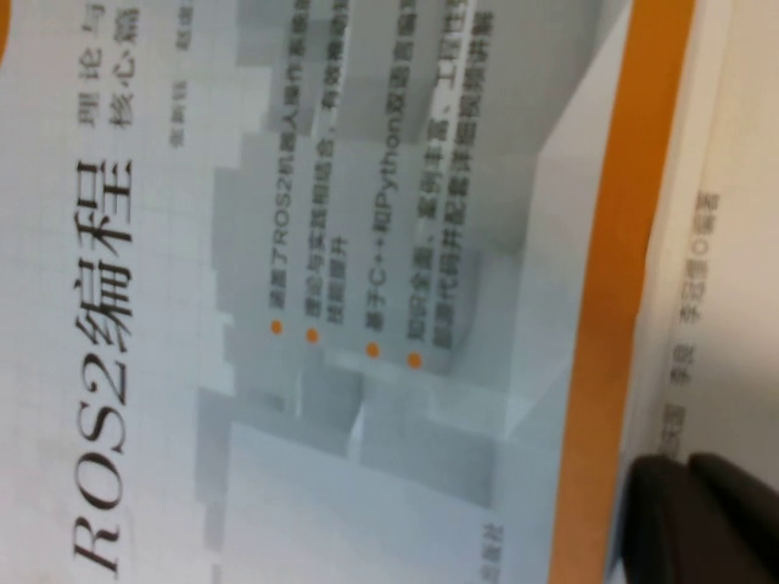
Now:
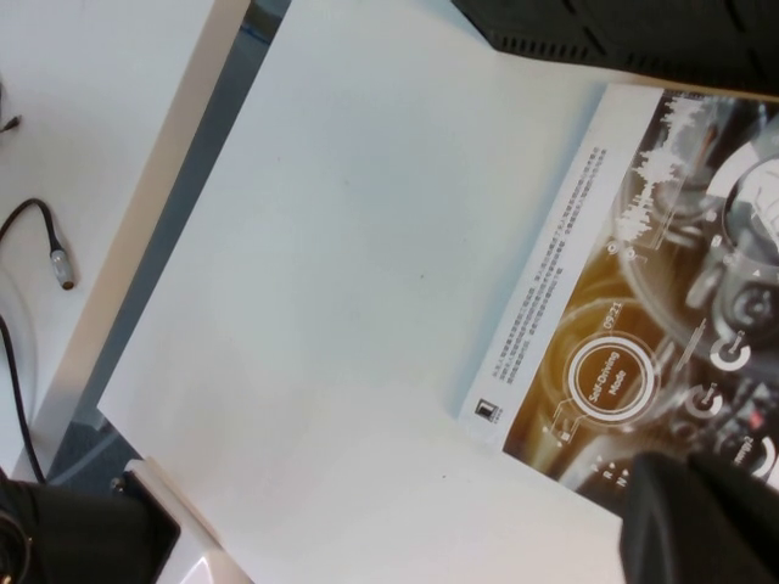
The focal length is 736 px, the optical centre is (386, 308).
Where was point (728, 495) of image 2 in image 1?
on the gripper
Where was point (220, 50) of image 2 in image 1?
out of view
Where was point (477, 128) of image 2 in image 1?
out of view
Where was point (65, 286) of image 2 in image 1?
out of view
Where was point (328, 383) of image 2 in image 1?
out of view
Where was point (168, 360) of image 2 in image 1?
out of view
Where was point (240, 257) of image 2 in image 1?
out of view
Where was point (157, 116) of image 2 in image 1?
out of view
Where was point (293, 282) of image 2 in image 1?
out of view
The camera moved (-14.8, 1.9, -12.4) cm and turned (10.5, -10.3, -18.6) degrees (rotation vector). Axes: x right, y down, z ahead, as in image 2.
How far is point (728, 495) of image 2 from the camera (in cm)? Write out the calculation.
In image 1: it moves with the camera, so can't triangulate
Depth by eye ≈ 9.8 cm
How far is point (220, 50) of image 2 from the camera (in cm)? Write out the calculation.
In image 1: out of view, so can't triangulate
Depth by eye ≈ 66.2 cm
